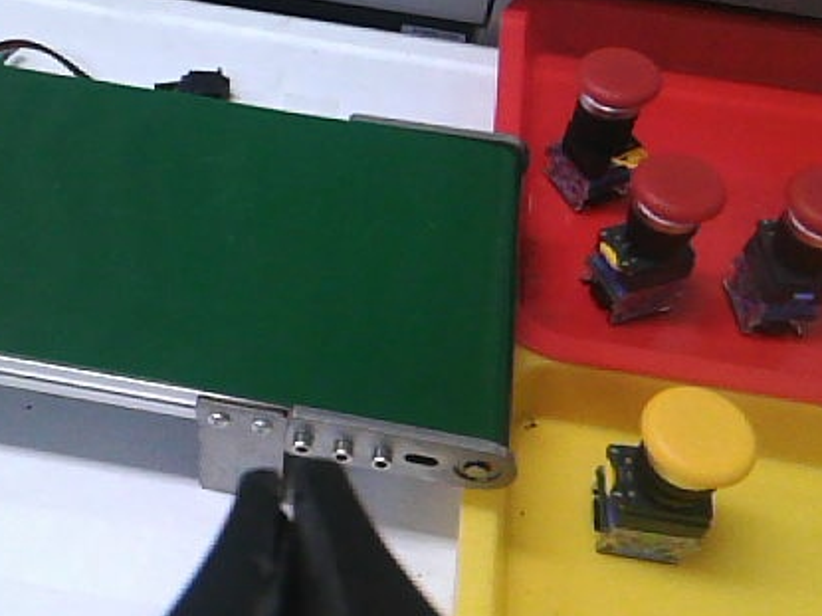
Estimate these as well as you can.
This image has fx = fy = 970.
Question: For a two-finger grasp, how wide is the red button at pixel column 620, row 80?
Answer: About 3.5 centimeters.

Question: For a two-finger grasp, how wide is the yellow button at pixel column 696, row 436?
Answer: About 3.6 centimeters.

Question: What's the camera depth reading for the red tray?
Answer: Roughly 55.7 centimeters from the viewpoint.

